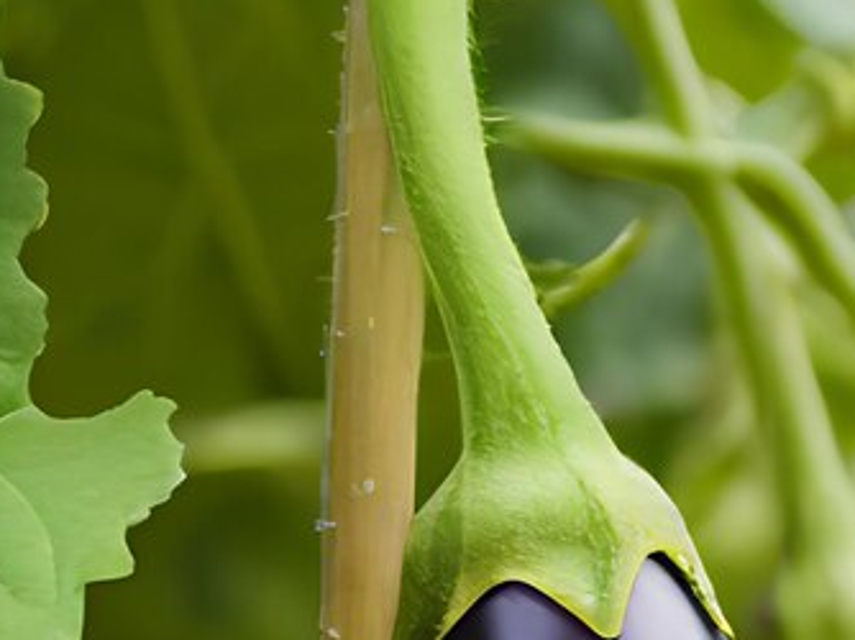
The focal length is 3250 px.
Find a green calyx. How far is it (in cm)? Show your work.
Location: (538, 544)
Edges: (403, 574), (679, 513)
Size in pixels = sqrt((679 - 403)**2 + (574 - 513)**2) = 283 px
True size ~ 5.1 cm
Distance from the camera = focal length * true size / size in pixels = 3250 * 5.1 / 283 = 58.6 cm
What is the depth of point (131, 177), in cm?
83.9
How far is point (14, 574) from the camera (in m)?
0.588
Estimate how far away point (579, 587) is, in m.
0.578
